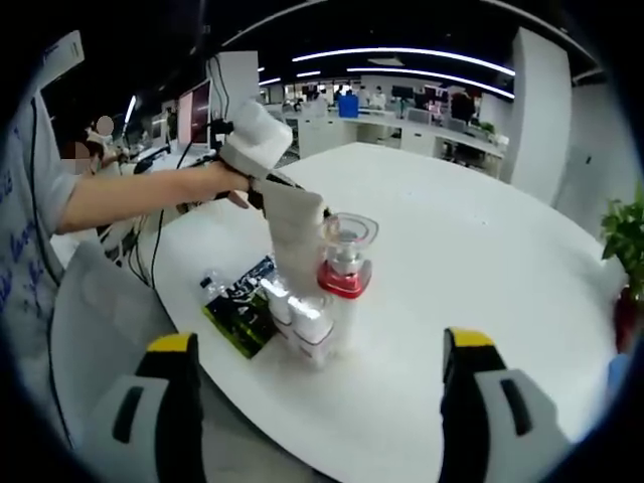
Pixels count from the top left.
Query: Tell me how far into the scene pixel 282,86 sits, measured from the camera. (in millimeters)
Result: 4286 millimeters
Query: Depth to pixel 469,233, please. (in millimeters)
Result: 396 millimeters
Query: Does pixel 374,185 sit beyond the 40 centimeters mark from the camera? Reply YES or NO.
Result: YES
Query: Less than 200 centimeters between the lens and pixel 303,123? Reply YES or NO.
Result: NO
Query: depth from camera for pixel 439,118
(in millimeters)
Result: 2727 millimeters
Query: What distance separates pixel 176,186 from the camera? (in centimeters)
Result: 19.3 centimeters
